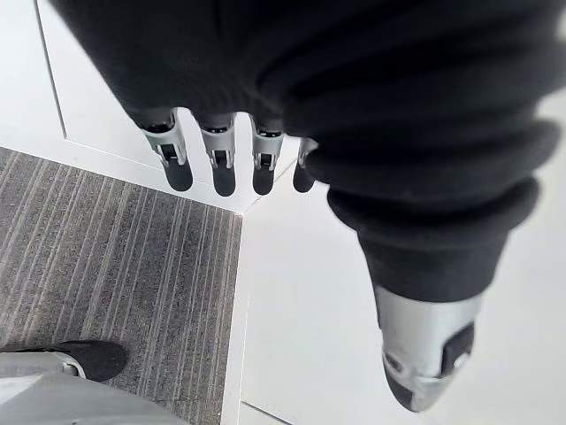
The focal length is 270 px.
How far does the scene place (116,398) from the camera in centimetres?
19.1

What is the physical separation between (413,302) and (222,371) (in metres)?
0.63

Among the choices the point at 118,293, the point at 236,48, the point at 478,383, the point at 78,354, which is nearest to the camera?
the point at 236,48

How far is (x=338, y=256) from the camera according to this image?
347 millimetres

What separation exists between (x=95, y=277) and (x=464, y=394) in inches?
23.87

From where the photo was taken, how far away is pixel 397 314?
0.07m

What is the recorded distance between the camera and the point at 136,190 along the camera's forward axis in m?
0.62

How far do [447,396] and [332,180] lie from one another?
0.663 ft

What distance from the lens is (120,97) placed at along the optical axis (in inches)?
3.40

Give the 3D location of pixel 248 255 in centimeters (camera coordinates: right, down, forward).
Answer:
(-9.7, 8.6, 64.0)

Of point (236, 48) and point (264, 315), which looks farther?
point (264, 315)

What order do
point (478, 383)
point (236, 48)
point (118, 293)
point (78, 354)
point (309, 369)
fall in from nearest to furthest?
point (236, 48)
point (478, 383)
point (309, 369)
point (78, 354)
point (118, 293)

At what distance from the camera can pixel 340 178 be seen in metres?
0.06

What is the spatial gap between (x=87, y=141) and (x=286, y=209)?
38.2cm

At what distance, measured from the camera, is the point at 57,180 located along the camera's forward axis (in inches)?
21.50

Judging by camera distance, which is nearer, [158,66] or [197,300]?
[158,66]

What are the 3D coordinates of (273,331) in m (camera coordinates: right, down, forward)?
(-0.027, 0.194, 0.463)

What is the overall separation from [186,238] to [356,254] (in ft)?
1.51

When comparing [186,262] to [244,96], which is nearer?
[244,96]

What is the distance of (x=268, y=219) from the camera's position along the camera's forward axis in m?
0.61

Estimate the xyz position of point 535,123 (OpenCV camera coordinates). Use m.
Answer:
(0.046, -0.018, 0.050)

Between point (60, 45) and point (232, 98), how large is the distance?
0.38m

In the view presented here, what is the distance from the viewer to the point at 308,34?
0.161 feet
